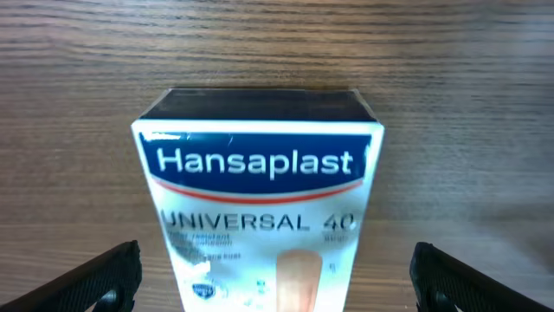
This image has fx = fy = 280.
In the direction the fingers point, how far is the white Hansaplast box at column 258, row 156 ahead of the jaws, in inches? 0.4 in
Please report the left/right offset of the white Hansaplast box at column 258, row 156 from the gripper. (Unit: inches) Left: 0.2 in
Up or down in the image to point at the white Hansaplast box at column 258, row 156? Up
